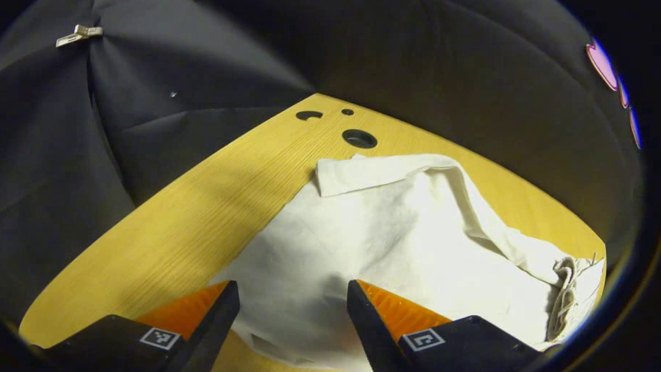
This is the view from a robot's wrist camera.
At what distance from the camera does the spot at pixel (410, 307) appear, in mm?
106

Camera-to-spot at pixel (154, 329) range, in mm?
57

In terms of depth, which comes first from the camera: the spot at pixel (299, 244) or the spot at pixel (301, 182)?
spot at pixel (299, 244)

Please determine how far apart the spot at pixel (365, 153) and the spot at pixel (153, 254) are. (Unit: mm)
281

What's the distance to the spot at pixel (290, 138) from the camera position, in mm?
306

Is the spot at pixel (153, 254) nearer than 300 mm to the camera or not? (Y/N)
Y.

